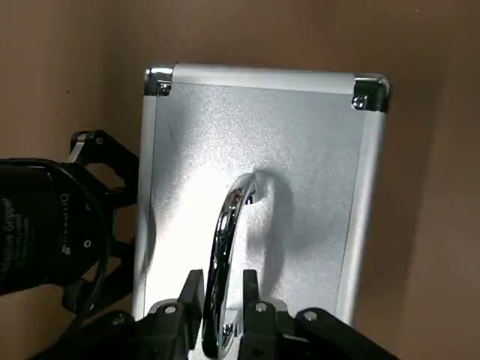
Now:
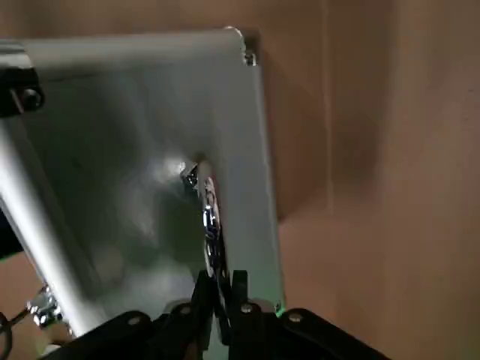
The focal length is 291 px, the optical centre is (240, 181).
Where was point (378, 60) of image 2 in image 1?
[470, 161]
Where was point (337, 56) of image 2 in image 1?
[431, 149]
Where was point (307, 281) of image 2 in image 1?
out of view
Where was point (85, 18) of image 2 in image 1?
[176, 53]
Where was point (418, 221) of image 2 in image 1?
out of view
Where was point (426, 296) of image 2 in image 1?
out of view
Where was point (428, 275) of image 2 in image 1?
out of view
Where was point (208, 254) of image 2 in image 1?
moved
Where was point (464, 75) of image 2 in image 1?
out of view
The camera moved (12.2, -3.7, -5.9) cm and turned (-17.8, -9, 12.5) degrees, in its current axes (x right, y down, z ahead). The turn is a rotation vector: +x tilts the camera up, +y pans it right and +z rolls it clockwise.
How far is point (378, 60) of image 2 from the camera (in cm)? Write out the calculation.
In image 1: (470, 161)
Lens distortion: small
With the camera's turn undone = (470, 161) rotated by (17.8, 9, -12.5) degrees = (566, -19)
Disparity in x = 566 − 378 = 188 px
Pixels from centre = 566 − 240 = 326 px
Depth = (focal length × move right − pixels from centre × move ahead) ÷ disparity = (291 × 12.2 − 326 × (-5.9)) ÷ 188 = (3550.2 − (-1923.4)) ÷ 188 = 5473.6 ÷ 188 = 29.1 cm
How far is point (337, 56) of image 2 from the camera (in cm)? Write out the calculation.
In image 1: (431, 149)
Lens distortion: small
With the camera's turn undone = (431, 149) rotated by (17.8, 9, -12.5) degrees = (509, -20)
Disparity in x = 509 − 337 = 172 px
Pixels from centre = 509 − 240 = 269 px
Depth = (focal length × move right − pixels from centre × move ahead) ÷ disparity = (291 × 12.2 − 269 × (-5.9)) ÷ 172 = (3550.2 − (-1587.1)) ÷ 172 = 5137.3 ÷ 172 = 29.9 cm
